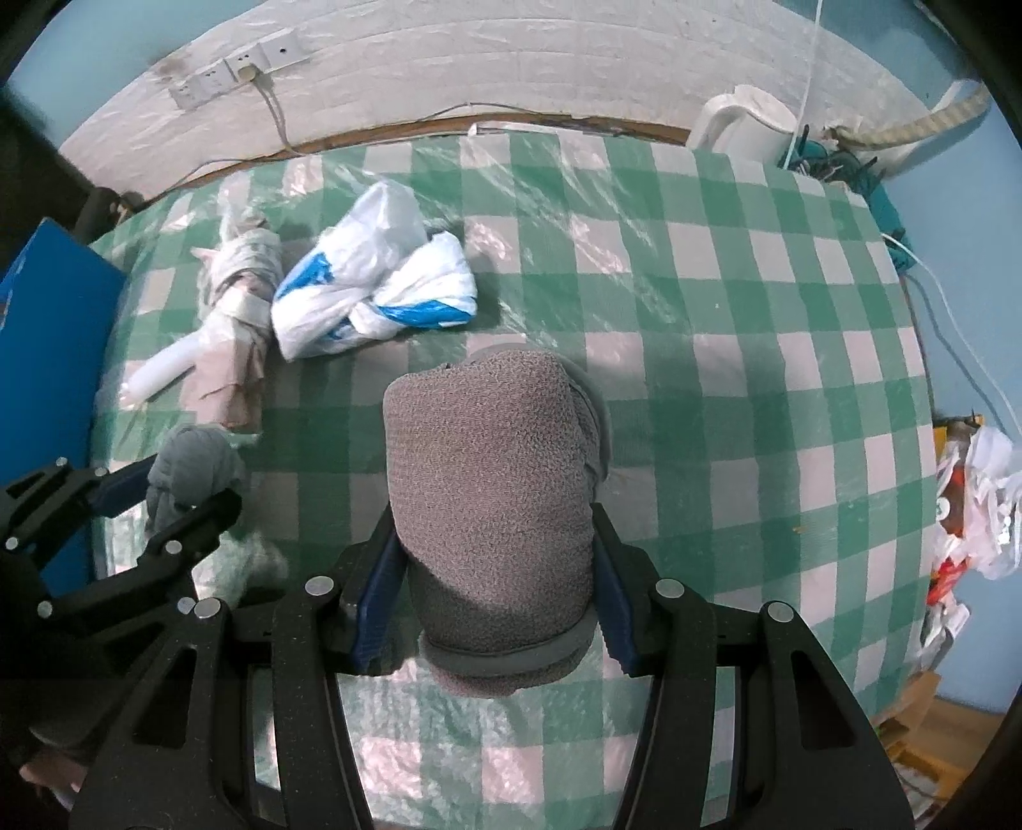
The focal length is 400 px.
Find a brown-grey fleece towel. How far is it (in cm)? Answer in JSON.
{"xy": [495, 459], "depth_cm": 9.0}
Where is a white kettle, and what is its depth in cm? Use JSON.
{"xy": [747, 122], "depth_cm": 38.4}
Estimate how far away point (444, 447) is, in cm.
9.0
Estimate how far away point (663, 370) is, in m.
0.189
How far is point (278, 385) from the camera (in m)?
0.194
